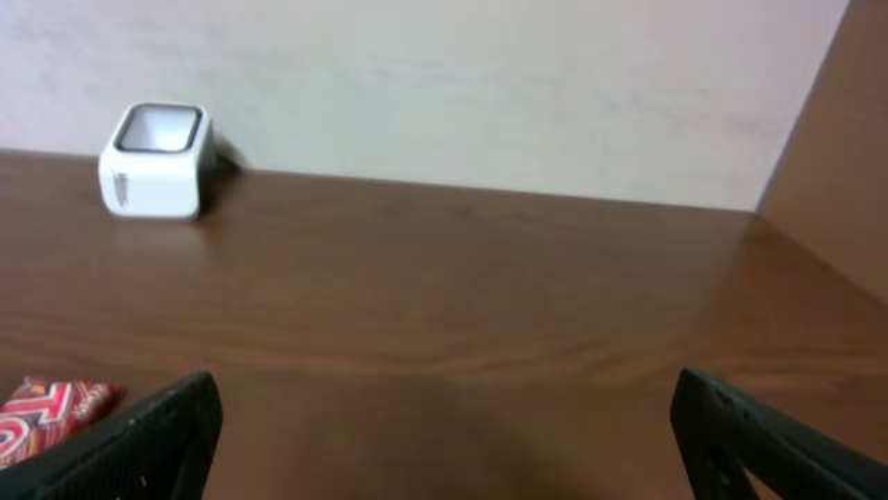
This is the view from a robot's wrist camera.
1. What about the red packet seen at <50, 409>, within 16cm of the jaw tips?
no
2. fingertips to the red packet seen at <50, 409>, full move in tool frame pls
21.9cm left, 11.5cm down, 11.7cm forward
